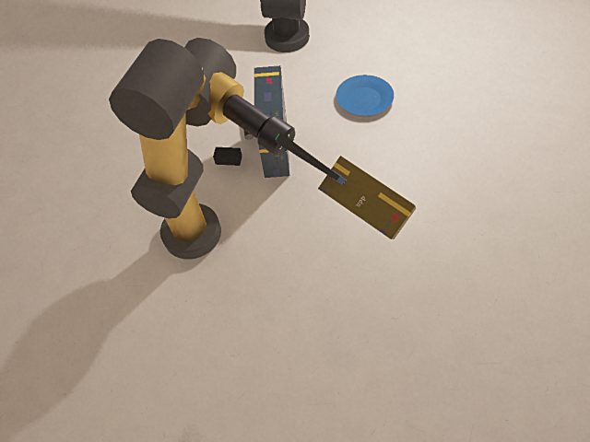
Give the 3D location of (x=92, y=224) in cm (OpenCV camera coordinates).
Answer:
(-46.9, 0.7, 115.0)

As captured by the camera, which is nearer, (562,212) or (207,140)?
(562,212)

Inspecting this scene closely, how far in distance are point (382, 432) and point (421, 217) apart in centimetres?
46.3

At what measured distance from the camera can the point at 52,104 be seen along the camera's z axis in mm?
1380

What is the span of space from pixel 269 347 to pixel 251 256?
0.209m

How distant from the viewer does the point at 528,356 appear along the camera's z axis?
0.924 meters

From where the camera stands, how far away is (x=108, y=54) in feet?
4.864

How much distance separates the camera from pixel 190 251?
105.5cm

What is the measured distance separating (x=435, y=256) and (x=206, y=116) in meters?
0.558

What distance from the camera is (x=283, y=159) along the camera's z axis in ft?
3.734

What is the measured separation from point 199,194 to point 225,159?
0.107 meters

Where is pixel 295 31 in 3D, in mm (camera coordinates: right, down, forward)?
(1, -541, 1418)

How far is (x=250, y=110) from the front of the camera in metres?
0.799

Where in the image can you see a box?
(368, 198)

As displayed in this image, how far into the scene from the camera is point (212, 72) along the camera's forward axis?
0.803 m

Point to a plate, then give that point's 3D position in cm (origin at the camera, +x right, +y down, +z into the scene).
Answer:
[365,95], at (18.7, -33.4, 131.7)

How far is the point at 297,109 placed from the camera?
1.311 m

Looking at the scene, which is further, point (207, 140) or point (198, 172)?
point (207, 140)

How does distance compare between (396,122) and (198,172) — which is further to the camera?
(396,122)
